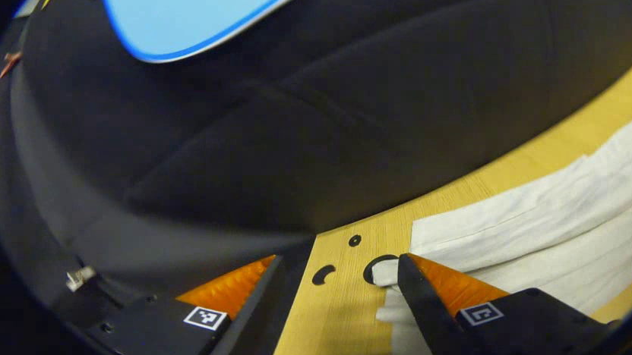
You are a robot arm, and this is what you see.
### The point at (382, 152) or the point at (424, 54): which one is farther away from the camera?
The point at (382, 152).

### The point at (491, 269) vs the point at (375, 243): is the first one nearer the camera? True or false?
True.

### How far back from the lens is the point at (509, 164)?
Approximately 11.0in.

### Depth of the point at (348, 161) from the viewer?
Approximately 11.5in.

